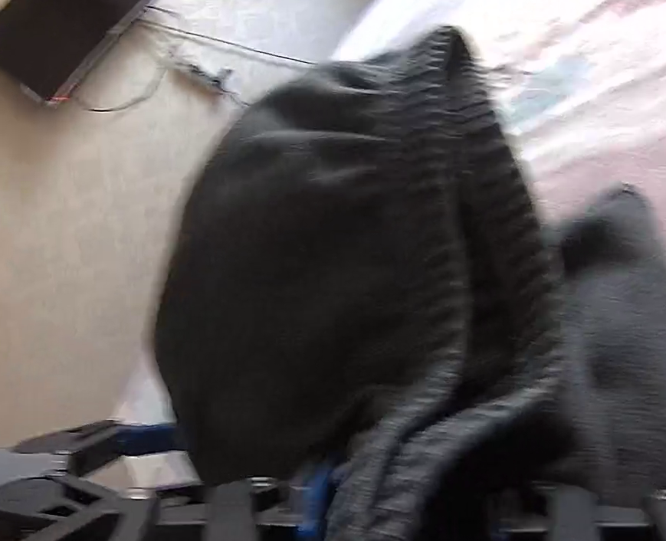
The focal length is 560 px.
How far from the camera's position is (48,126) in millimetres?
1738

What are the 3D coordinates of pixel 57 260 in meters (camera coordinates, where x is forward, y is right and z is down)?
(1.701, -0.896, -0.050)

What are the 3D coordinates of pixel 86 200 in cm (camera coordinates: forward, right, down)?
(177.3, -82.4, -24.4)

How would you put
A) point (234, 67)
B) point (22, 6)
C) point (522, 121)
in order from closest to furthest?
point (522, 121), point (22, 6), point (234, 67)

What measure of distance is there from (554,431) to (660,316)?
2.19 inches

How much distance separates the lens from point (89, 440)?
31.4 centimetres

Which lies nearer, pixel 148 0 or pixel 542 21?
pixel 542 21

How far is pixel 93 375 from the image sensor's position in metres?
1.700

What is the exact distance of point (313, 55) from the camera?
7.342 ft

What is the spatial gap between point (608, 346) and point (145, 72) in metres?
2.077

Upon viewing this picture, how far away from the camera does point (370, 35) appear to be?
42.92 inches

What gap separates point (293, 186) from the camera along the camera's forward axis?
166 mm

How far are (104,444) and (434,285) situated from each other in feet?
0.867

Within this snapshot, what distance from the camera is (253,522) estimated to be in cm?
8.1

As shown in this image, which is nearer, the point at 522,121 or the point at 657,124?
the point at 657,124

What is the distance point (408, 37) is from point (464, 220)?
0.674m

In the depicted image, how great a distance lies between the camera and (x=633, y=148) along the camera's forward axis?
213mm

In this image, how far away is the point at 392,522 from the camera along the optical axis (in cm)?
9.5

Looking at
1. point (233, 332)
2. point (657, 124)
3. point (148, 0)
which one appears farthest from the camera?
point (148, 0)

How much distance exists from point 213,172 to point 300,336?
0.076 m

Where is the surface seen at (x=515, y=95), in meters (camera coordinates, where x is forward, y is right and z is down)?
(0.348, 0.116, -0.117)

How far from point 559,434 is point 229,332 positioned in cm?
11.0
